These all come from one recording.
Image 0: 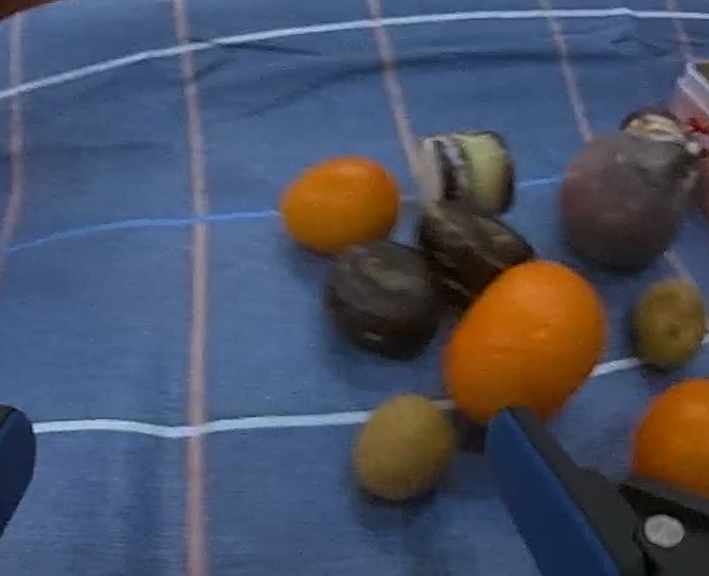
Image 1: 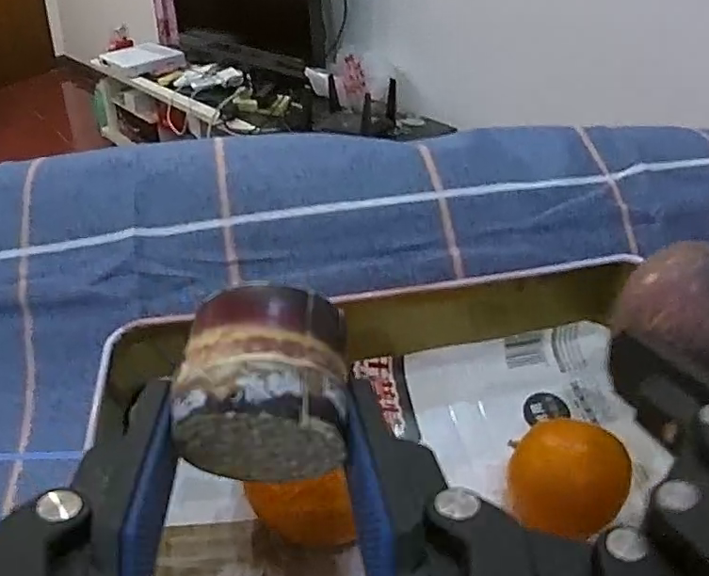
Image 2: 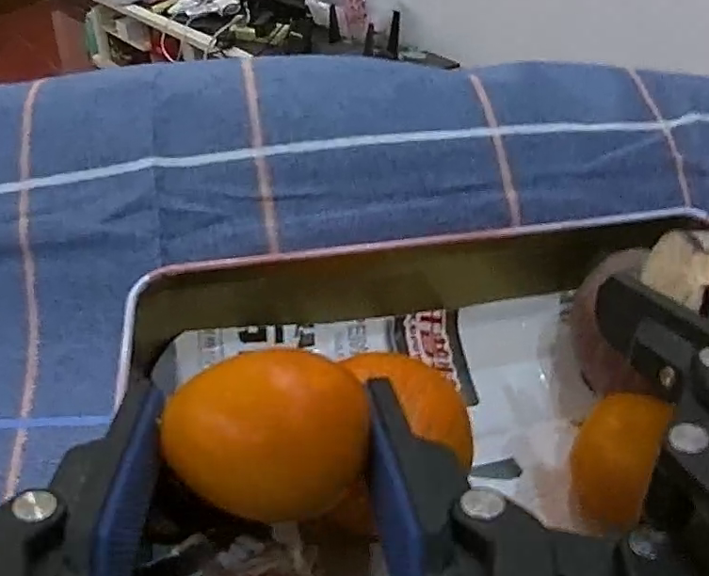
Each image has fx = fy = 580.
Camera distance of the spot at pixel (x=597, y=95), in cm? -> 22.9 centimetres or so.
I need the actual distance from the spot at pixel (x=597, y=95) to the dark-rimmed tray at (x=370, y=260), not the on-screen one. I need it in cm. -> approx 14.2 centimetres
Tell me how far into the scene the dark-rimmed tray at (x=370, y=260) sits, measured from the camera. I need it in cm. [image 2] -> Its depth is about 16.8 centimetres.
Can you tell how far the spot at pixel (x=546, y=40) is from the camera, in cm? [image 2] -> Approximately 107.6 centimetres.
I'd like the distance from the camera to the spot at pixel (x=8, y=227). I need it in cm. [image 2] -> Roughly 18.2 centimetres from the viewpoint.
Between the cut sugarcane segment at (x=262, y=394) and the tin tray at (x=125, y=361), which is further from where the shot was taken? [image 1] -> That's the tin tray.
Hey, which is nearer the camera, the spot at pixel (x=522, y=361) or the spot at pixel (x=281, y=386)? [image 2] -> It looks like the spot at pixel (x=281, y=386) is nearer.
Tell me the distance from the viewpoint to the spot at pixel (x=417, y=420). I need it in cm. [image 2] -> It's 13.3 centimetres away.
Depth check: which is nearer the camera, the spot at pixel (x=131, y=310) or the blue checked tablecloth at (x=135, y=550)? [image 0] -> The blue checked tablecloth at (x=135, y=550) is closer to the camera.
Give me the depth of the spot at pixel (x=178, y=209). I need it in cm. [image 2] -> Maybe 19.2 centimetres.
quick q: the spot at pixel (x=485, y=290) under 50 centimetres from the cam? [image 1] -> yes
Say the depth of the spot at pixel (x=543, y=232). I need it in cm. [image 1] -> It's roughly 24.3 centimetres from the lens.
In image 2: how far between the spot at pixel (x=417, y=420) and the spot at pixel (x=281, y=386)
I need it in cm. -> approx 4.5 centimetres
